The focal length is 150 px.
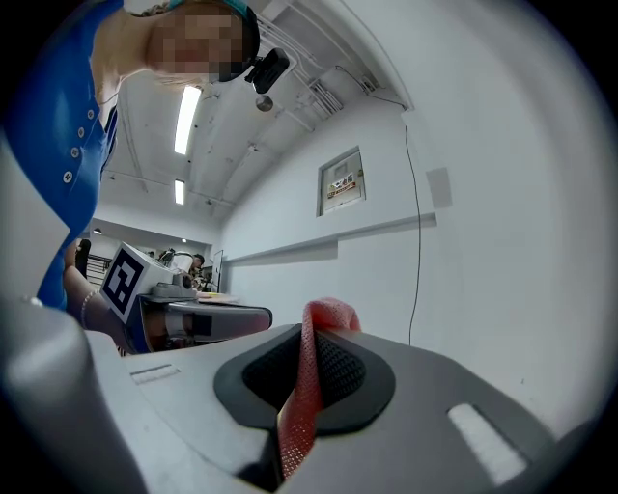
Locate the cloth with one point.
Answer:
[301,387]

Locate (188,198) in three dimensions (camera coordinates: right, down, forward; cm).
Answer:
(-337.3, -148.4, 330.9)

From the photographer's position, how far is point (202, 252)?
4.31 meters

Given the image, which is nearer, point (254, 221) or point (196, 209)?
point (254, 221)

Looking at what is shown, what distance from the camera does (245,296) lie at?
2.39m

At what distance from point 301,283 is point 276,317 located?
0.63 metres

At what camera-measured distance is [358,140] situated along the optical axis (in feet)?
3.35

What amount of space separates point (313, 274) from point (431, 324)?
99.2 centimetres

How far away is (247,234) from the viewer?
2.43 m

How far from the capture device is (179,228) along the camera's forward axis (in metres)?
3.57

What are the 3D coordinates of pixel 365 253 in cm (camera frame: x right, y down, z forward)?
(37.3, 1.8, 90.8)

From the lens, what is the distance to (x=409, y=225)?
2.363 feet

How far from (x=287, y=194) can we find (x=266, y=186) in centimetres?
79.4

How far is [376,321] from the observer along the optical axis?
77.8cm

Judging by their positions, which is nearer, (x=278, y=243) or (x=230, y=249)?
(x=278, y=243)

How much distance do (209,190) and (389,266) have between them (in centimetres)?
422.3

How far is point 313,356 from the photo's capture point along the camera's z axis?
3.38 inches

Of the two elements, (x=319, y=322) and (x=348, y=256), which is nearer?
(x=319, y=322)
